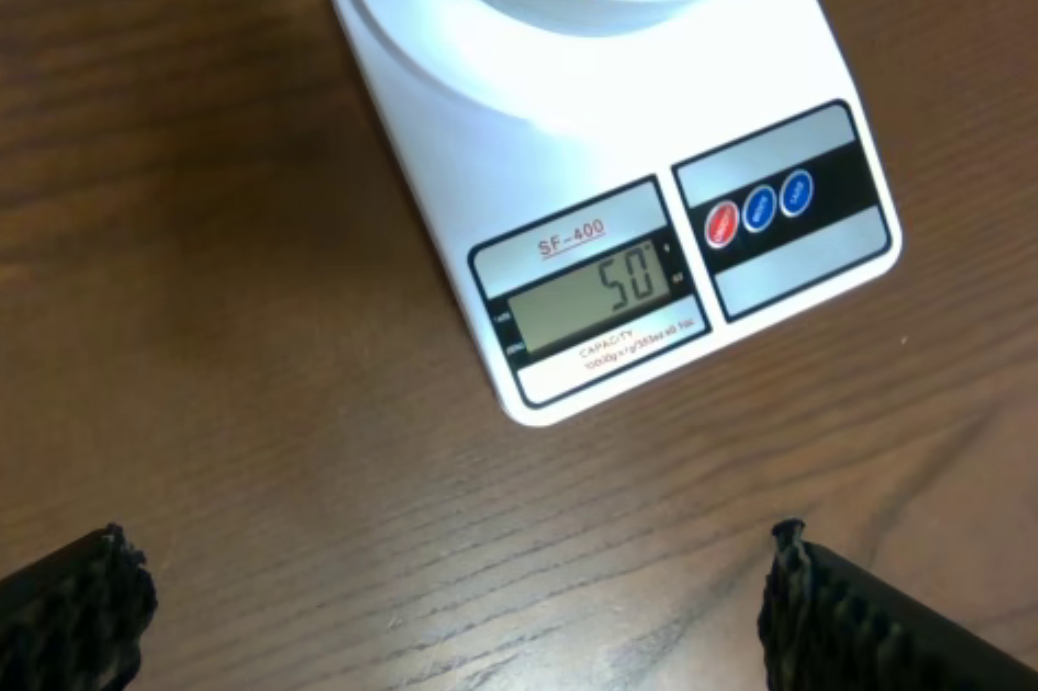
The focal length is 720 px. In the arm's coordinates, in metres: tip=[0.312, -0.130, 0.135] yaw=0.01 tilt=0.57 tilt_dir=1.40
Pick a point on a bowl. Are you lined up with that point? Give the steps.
Bowl: pixel (576, 9)
Going straight down, the gripper lands at: (407, 474)
Offset right in the picture ≈ 0.035 m
Offset up in the picture ≈ 0.120 m
Picture right, in the arm's axes = (cos(yaw), sin(yaw)) = (cos(0.01), sin(0.01)) = (1.000, 0.010)
Picture up, in the arm's axes = (-sin(yaw), cos(yaw)) = (-0.010, 1.000)
Move = offset right × picture right + offset up × picture up = 0.035 × (1.000, 0.010) + 0.120 × (-0.010, 1.000) = (0.034, 0.120) m
New position = tip + move = (0.312, -0.130) + (0.034, 0.120) = (0.346, -0.010) m
Distance to move = √(0.034² + 0.120²) = 0.125 m
Lined up (within 0.02 m)? 0.125 ≥ 0.02, so no
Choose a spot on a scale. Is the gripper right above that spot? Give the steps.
Scale: pixel (644, 165)
Going straight down, the gripper lands at: (407, 474)
Offset right in the picture ≈ 0.073 m
Offset up in the picture ≈ 0.101 m
Picture right, in the arm's axes = (cos(yaw), sin(yaw)) = (cos(0.01), sin(0.01)) = (1.000, 0.010)
Picture up, in the arm's axes = (-sin(yaw), cos(yaw)) = (-0.010, 1.000)
Move = offset right × picture right + offset up × picture up = 0.073 × (1.000, 0.010) + 0.101 × (-0.010, 1.000) = (0.072, 0.102) m
New position = tip + move = (0.312, -0.130) + (0.072, 0.102) = (0.384, -0.028) m
Distance to move = √(0.072² + 0.102²) = 0.125 m
Lined up (within 0.02 m)? 0.125 ≥ 0.02, so no
